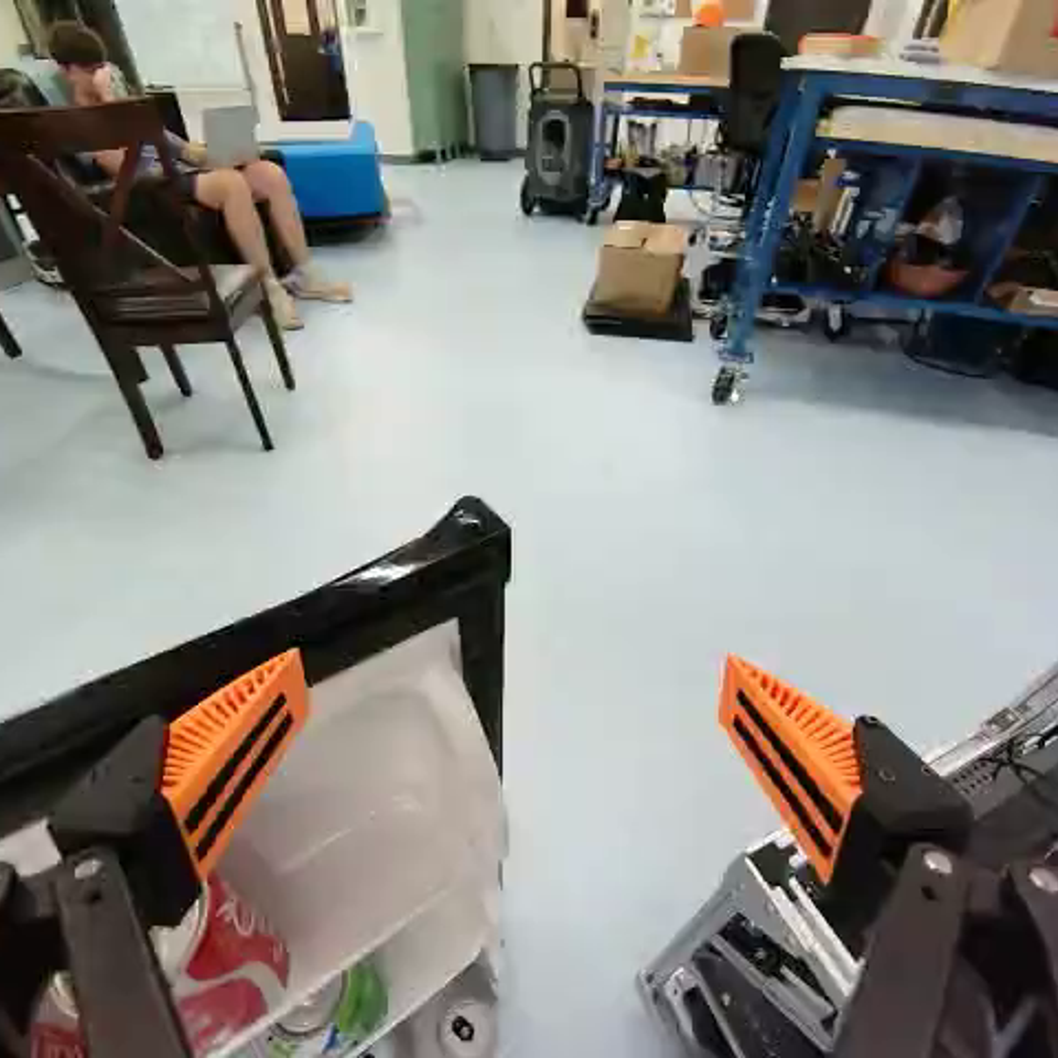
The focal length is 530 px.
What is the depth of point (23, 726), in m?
0.16
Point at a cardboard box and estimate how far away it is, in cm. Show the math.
Pixel: (642, 254)
Edges: (601, 260), (679, 275)
Apparent size = sqrt((679 - 601)^2 + (275 - 260)^2) = 79 px
Physical size ≈ 36.0 cm
Depth = focal length * physical size / apparent size = 530 * 36.0 / 79 = 241.5 cm
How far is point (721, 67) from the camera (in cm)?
347.9
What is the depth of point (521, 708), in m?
1.04
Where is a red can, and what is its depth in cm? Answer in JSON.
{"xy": [221, 959], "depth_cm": 19.2}
